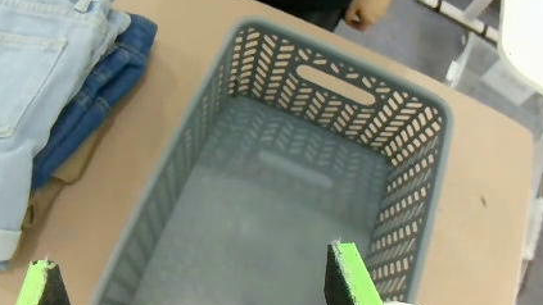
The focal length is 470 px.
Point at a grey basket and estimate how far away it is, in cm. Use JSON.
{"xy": [304, 149], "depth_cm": 50.5}
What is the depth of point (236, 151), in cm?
48.7
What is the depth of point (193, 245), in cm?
43.7
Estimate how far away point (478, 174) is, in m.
0.543
